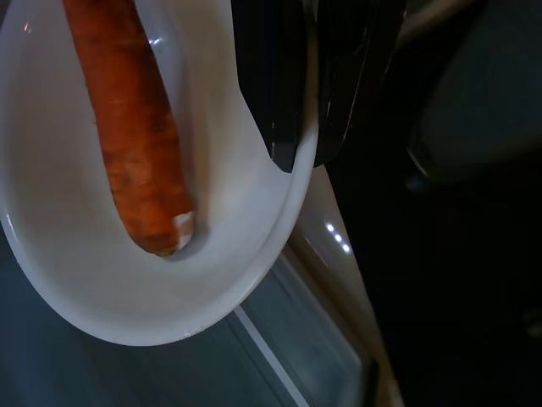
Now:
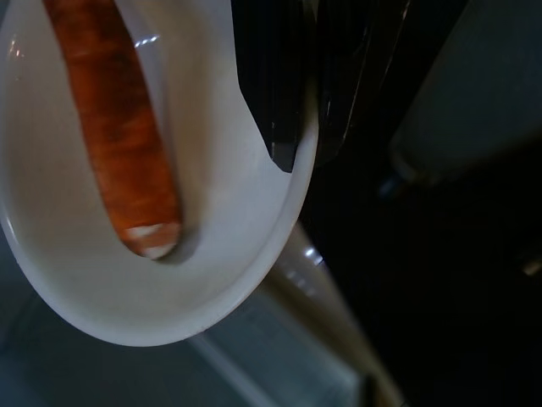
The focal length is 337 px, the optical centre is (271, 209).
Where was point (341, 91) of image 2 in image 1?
on the gripper
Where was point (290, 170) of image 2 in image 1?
on the gripper
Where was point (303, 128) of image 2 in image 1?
on the gripper
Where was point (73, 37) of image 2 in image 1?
moved
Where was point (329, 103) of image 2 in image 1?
on the gripper
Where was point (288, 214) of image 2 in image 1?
moved
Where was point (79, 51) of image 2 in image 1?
moved
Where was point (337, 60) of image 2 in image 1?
on the gripper
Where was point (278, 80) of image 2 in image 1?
on the gripper
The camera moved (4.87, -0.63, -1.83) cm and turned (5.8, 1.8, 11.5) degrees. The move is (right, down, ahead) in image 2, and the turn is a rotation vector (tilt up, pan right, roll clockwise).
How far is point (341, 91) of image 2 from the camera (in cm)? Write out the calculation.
Same point in image 1: it moves with the camera, so can't triangulate
Estimated depth ~ 6.8 cm
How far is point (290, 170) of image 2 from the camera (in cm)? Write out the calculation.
Same point in image 1: it moves with the camera, so can't triangulate
Estimated depth ~ 8.9 cm
